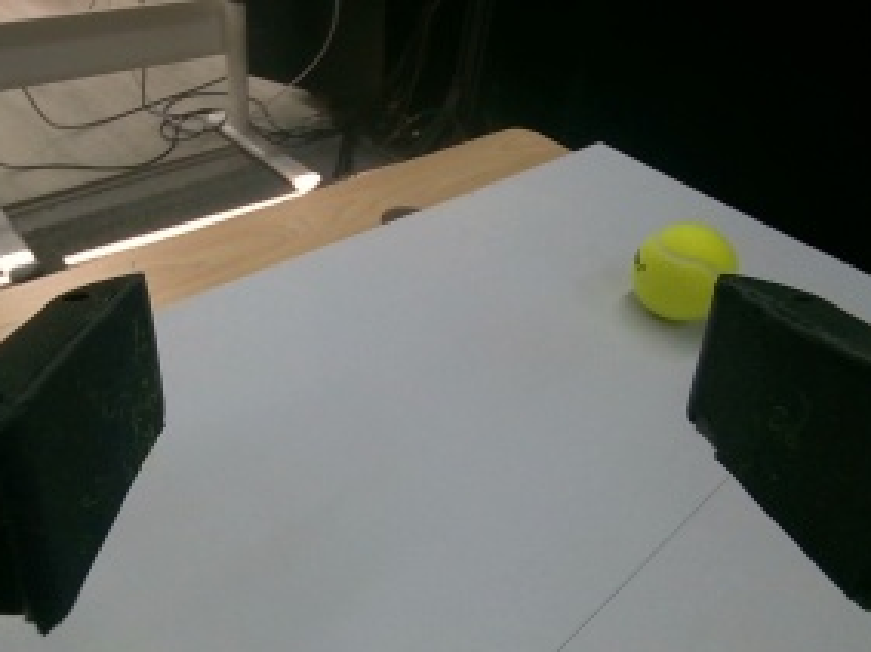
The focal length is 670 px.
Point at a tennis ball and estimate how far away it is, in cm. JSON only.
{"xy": [684, 253], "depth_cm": 42.8}
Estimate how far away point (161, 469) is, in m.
0.33
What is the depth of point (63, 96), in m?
2.19
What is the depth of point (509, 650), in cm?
28.1
